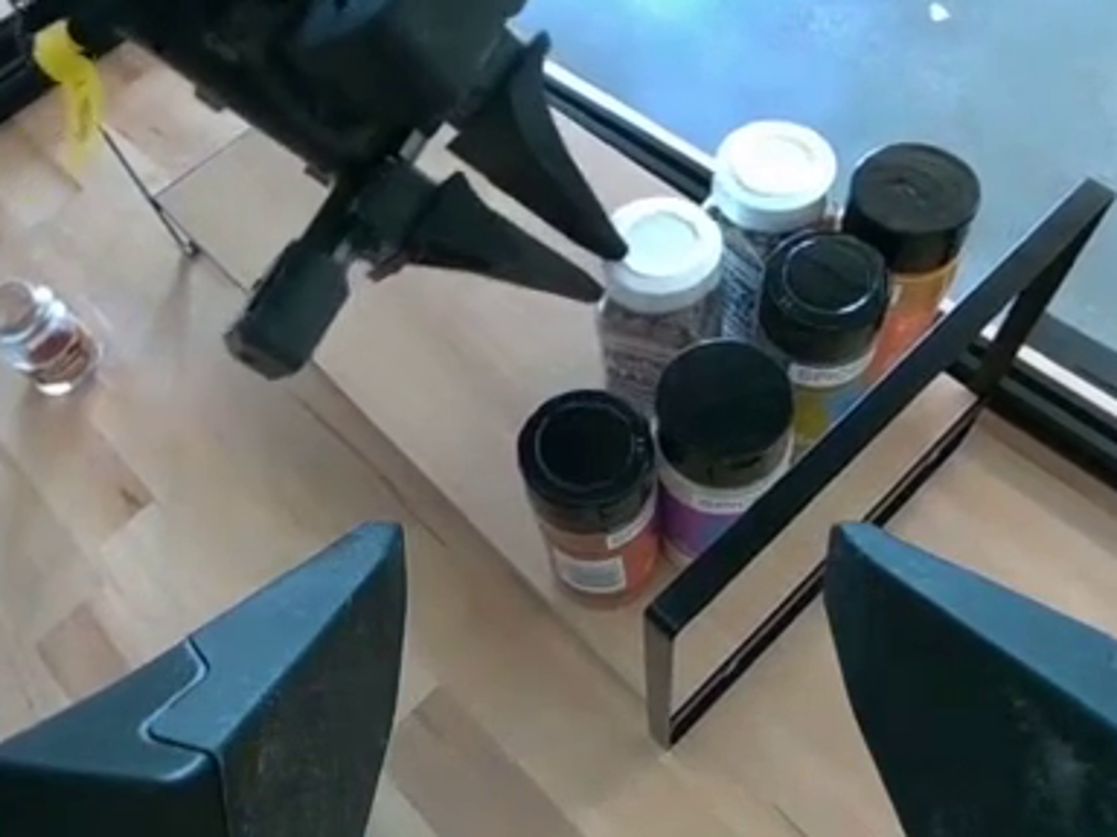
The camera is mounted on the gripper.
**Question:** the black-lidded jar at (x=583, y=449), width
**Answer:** 1.6 in

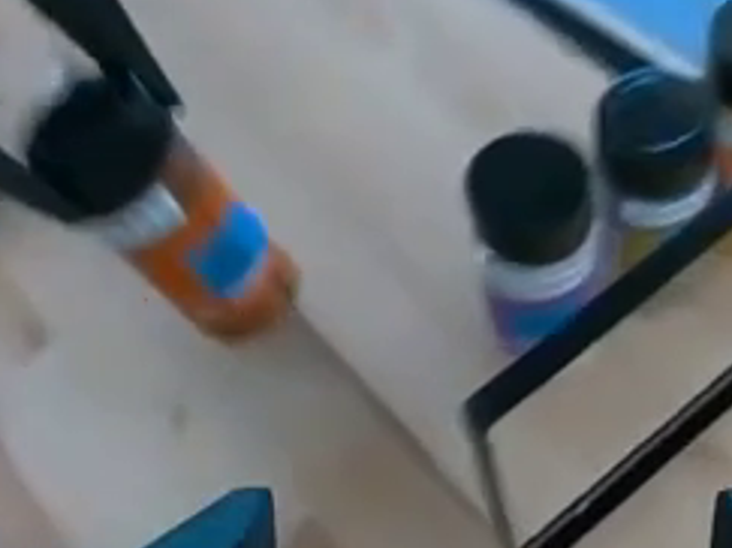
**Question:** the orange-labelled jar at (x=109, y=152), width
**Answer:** 1.7 in

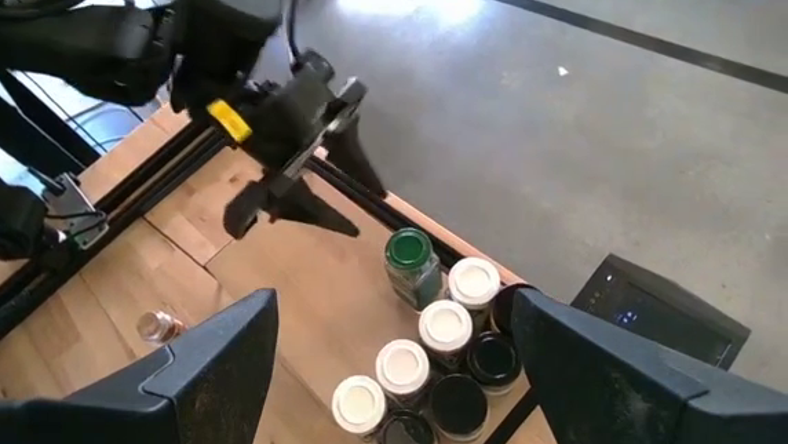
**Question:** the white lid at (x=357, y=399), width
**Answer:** 1.7 in

